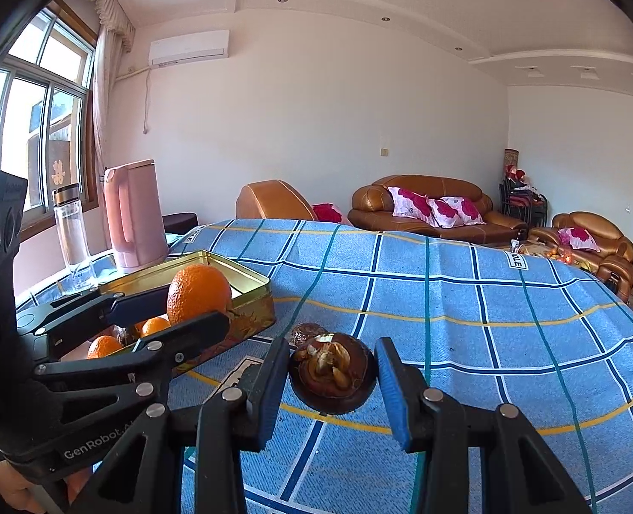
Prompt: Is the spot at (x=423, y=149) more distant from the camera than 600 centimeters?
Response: nope

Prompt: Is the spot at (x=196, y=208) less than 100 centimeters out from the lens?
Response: nope

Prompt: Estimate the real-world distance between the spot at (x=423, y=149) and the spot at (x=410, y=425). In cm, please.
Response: 338.3 centimeters

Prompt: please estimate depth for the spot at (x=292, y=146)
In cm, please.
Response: 245.9 centimeters

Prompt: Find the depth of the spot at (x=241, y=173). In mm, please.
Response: 2404 millimeters

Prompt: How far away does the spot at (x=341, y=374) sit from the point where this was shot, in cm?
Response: 9.8 centimeters

